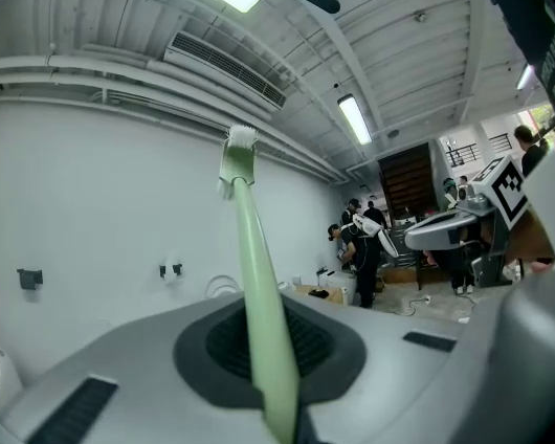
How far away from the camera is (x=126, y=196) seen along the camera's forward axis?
927mm

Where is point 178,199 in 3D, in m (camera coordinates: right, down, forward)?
(-0.902, -0.202, 1.271)

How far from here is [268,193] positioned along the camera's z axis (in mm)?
2244

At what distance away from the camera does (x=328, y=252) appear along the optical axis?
130.97 inches

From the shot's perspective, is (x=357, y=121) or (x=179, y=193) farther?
(x=357, y=121)

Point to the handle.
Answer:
(259, 303)

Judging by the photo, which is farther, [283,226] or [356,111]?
[283,226]

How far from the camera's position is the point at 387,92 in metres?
1.512

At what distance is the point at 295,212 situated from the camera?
2676 millimetres

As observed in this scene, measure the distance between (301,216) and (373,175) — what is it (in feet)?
10.555

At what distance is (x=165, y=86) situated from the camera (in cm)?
83.4

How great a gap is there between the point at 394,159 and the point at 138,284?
16.671ft

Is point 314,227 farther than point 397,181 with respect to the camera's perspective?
No

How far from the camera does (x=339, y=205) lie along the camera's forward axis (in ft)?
15.092

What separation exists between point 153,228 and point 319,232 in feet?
9.311

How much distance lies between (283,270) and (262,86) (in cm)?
220.8

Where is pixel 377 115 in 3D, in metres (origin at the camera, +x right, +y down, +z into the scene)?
(1.502, -1.532, 1.861)

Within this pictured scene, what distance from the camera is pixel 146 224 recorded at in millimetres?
1026
